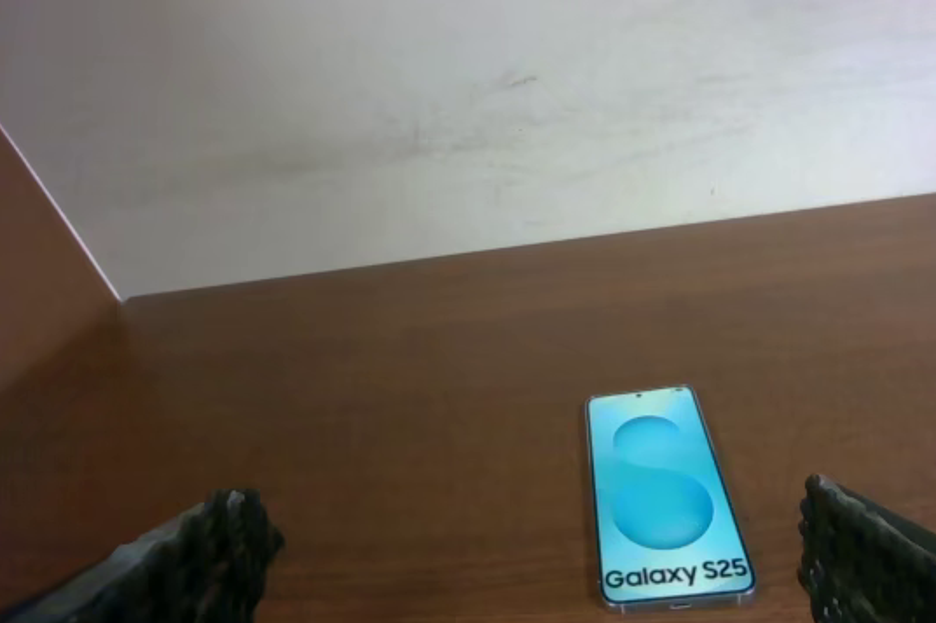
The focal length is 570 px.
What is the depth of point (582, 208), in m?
0.609
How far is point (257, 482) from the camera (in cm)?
36.9
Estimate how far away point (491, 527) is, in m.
0.309
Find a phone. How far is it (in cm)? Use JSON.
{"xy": [673, 557], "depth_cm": 27.0}
